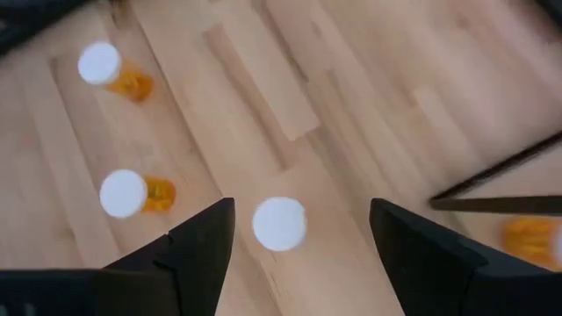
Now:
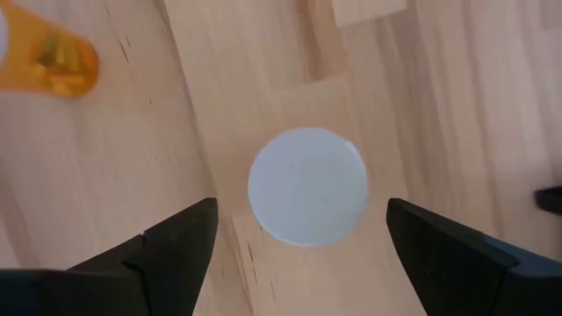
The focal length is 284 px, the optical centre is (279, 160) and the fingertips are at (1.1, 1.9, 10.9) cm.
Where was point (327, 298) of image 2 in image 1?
[326, 297]
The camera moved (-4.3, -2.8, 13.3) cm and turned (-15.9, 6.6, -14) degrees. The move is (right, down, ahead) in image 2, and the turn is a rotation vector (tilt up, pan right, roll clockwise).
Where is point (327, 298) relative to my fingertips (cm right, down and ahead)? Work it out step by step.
Match in image 1: (326, 297)
Lens distortion: small
Corrected for the turn = (326, 297) rotated by (15.9, -6.6, 14) degrees = (268, 212)
Disparity in y = 212 - 298 = -86 px
Pixels from centre = 212 - 160 = 52 px
Depth = (focal length * move down - pixels from centre * move ahead) / disparity = (284 * (-2.8) - 52 * 13.3) / (-86) = (-795.2 - 691.6) / (-86) = -1486.8 / (-86) = 17.3 cm
Right of the camera = (x - centre x) * depth / focal length = (327 - 279) * 17.3 / 284 = 2.9 cm
Down from the camera = (y - centre y) * depth / focal length = (298 - 160) * 17.3 / 284 = 8.4 cm
From the fingertips = (right, down, depth) - fingertips = (2.9, 8.4, 17.3) - (1.1, 1.9, 10.9) = (1.8, 6.5, 6.4) cm
Would the fingertips close on that exact spot? no
